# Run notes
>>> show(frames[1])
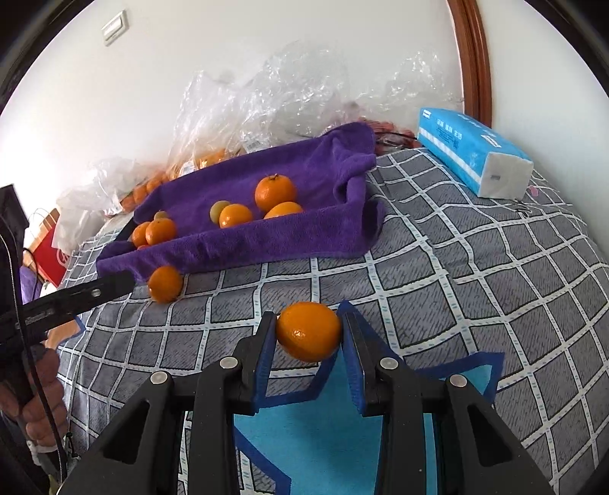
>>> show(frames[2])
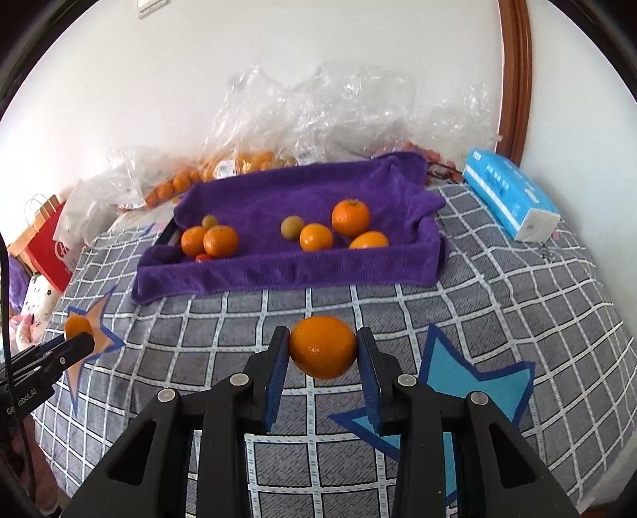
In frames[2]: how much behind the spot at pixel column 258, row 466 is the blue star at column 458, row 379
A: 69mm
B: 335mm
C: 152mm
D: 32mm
D: 32mm
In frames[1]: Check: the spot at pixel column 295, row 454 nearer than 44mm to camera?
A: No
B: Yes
A: No
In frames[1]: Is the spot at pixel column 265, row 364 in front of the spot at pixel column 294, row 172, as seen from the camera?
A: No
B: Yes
B: Yes
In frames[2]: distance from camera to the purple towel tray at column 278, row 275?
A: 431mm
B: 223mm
B: 223mm
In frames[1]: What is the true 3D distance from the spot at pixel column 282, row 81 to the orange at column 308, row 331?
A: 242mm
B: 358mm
B: 358mm
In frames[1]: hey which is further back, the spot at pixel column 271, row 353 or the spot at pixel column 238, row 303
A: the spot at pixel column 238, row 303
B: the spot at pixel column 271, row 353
A: the spot at pixel column 238, row 303
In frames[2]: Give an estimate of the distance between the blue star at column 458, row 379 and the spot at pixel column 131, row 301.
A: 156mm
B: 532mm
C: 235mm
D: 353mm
D: 353mm
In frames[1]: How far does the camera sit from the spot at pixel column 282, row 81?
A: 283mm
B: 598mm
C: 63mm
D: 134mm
A: 283mm
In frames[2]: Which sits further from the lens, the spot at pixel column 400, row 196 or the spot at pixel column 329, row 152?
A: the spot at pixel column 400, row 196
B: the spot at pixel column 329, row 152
B: the spot at pixel column 329, row 152
